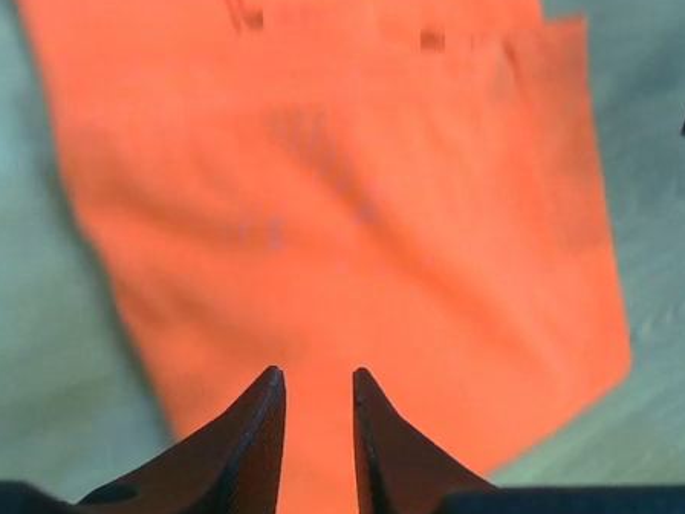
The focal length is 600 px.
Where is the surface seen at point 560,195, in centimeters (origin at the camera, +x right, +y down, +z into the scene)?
(10.3, -2.9, 28.5)

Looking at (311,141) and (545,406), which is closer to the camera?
(311,141)

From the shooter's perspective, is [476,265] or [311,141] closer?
[311,141]

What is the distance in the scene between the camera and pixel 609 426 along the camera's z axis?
31.7 centimetres

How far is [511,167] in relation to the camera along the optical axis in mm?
267

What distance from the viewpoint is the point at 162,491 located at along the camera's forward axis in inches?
2.84

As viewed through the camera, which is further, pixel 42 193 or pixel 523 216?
pixel 523 216

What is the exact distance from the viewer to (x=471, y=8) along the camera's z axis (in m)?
0.243

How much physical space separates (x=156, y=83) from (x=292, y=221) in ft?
0.207

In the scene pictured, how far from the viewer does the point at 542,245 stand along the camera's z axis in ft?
0.924

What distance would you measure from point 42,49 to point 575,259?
0.240 meters

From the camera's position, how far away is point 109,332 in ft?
0.620

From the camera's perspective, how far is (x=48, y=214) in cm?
17.9

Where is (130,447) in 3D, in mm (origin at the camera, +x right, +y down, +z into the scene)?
(-70, 63, 193)

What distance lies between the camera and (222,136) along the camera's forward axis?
0.645 feet

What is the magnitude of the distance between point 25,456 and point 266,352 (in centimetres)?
8.3

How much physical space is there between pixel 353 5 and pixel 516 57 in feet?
0.260

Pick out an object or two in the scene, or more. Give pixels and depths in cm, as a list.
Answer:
- shirt (337,191): 22.3 cm
